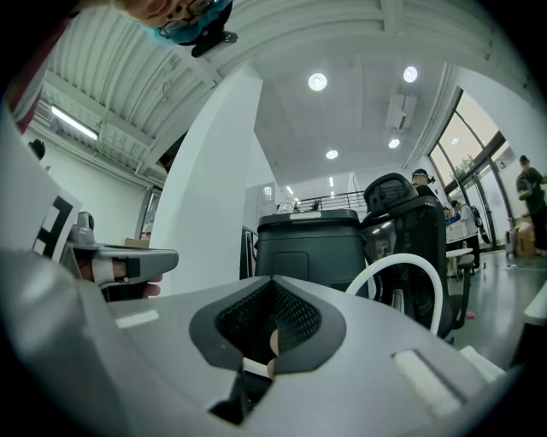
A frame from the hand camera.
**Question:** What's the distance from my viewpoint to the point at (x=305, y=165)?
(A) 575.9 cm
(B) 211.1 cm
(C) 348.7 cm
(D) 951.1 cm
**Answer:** (A) 575.9 cm

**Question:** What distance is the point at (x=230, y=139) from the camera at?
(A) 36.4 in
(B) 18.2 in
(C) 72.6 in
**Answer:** (B) 18.2 in

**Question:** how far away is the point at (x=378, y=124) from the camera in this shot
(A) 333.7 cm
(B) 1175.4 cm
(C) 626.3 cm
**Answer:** (A) 333.7 cm

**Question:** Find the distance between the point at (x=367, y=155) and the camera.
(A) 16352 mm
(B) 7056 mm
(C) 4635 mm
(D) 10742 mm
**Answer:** (C) 4635 mm

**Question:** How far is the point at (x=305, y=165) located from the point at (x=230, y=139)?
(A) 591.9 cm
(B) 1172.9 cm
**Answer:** (A) 591.9 cm

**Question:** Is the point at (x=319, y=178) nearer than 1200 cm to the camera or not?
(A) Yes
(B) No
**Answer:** (A) Yes

